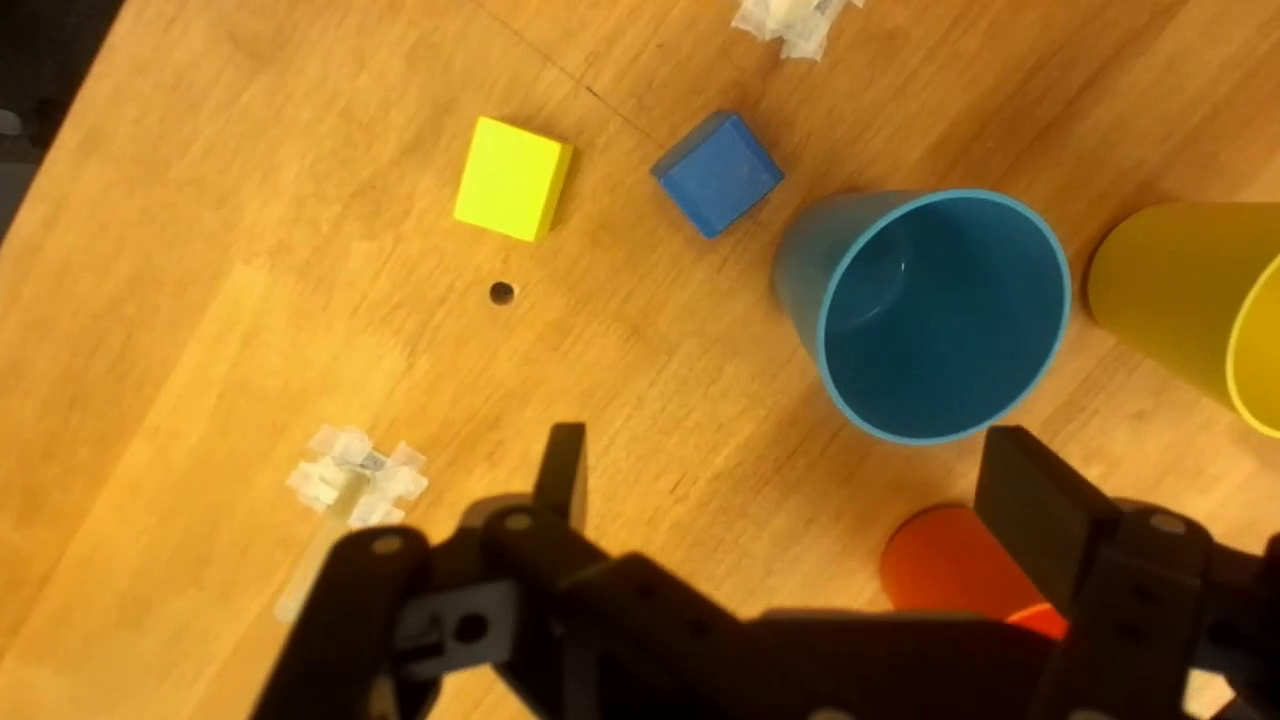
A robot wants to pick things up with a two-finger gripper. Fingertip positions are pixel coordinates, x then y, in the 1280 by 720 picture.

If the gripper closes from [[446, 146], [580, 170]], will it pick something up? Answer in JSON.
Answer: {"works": true}

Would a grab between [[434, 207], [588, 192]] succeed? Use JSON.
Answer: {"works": true}

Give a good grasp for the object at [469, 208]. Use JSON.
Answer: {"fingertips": [[440, 151], [580, 196]]}

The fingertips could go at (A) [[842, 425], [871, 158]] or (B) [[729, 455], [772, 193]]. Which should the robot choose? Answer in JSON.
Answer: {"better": "A", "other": "slips"}

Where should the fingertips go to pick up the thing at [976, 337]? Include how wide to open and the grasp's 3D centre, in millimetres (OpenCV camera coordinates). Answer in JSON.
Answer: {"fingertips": [[827, 414], [987, 178]], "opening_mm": 90, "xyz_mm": [85, -20, 240]}

